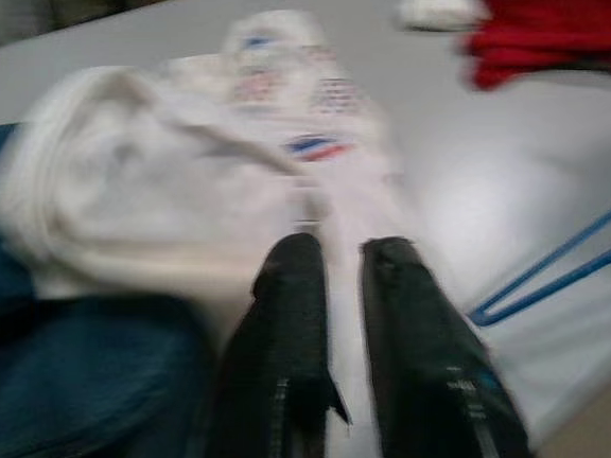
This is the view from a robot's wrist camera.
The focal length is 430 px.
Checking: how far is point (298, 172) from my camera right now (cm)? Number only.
22

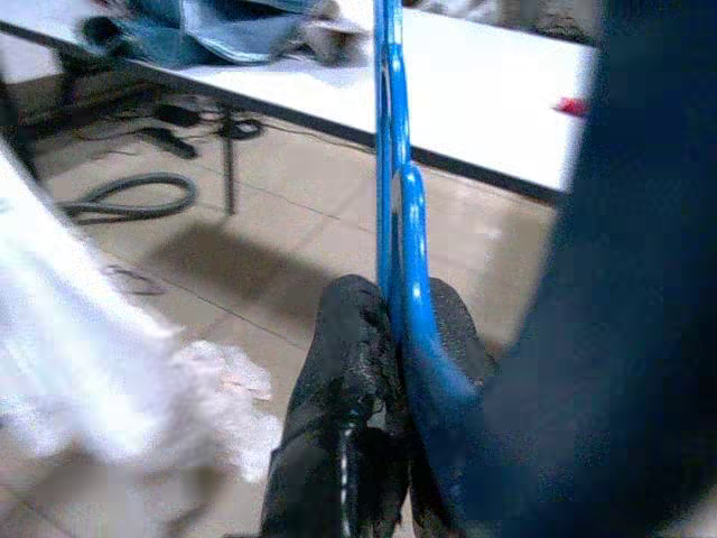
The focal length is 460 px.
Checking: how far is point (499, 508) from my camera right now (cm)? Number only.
6

